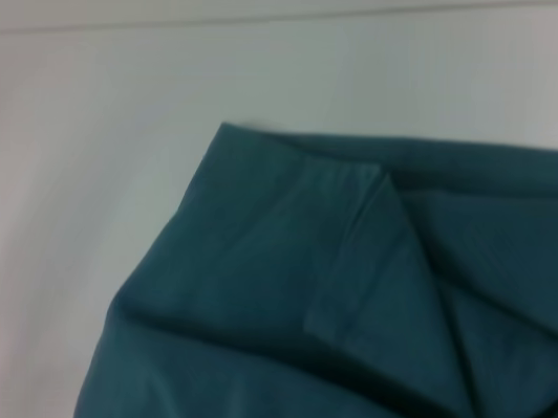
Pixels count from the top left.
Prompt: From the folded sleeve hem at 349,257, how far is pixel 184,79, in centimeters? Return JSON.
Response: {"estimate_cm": 20.8}

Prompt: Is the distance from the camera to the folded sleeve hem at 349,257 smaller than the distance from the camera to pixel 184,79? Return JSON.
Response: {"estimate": true}

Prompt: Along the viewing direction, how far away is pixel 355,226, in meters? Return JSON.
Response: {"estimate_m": 0.338}

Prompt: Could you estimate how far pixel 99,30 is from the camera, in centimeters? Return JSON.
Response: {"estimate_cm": 54.5}

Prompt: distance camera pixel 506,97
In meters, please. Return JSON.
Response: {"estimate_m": 0.327}

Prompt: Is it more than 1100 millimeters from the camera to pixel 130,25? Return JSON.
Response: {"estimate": false}

